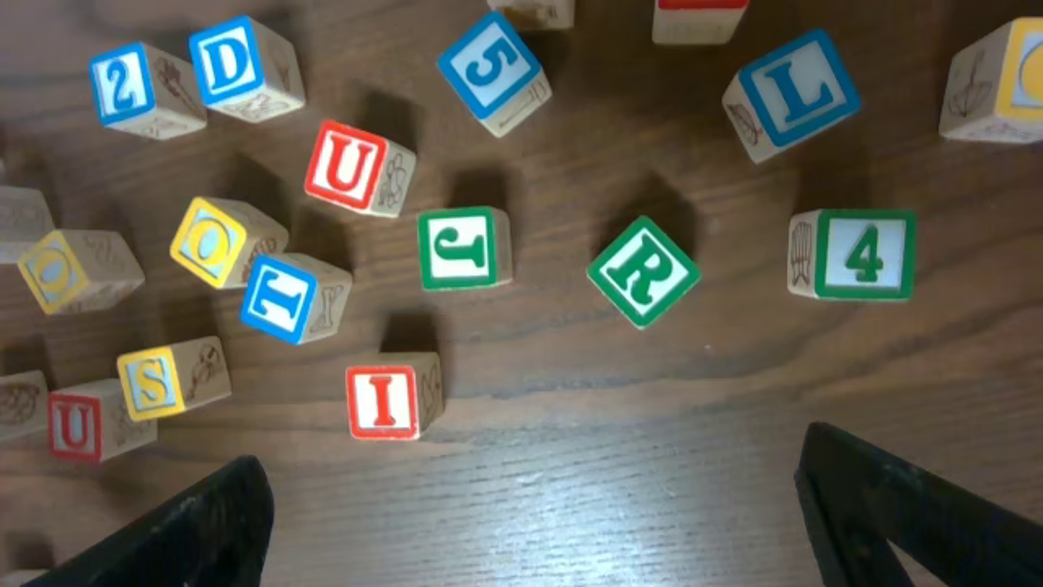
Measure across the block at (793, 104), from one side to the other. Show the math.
Real size ~ 3.0 cm
Edges: (768, 56), (809, 135)
Size in the image = sqrt((809 - 768)**2 + (135 - 56)**2) = 89 px
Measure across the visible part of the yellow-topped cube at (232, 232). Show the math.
Real size ~ 3.8 cm
Edges: (202, 278), (250, 206)
Size in the image = sqrt((250 - 202)**2 + (278 - 206)**2) = 87 px
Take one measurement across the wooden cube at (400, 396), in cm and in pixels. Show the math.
Real size ~ 3.9 cm
Edges: (347, 396), (442, 396)
Size in the image = 442 - 347 = 95 px
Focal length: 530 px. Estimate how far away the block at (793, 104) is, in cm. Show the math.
Depth = focal length * real size / size in the image = 530 * 3.0 / 89 = 17.9 cm
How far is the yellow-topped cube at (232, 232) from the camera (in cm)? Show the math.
Depth = focal length * real size / size in the image = 530 * 3.8 / 87 = 23.1 cm
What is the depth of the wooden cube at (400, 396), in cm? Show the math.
Depth = focal length * real size / size in the image = 530 * 3.9 / 95 = 21.8 cm
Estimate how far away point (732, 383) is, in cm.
21.3
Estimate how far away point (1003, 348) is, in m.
0.194
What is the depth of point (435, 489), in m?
0.241
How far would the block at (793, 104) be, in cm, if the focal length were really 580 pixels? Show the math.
Depth = focal length * real size / size in the image = 580 * 3.0 / 89 = 19.6 cm
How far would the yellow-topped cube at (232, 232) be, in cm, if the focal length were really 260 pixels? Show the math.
Depth = focal length * real size / size in the image = 260 * 3.8 / 87 = 11.4 cm
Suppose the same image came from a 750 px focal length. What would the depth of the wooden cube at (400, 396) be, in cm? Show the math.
Depth = focal length * real size / size in the image = 750 * 3.9 / 95 = 30.8 cm
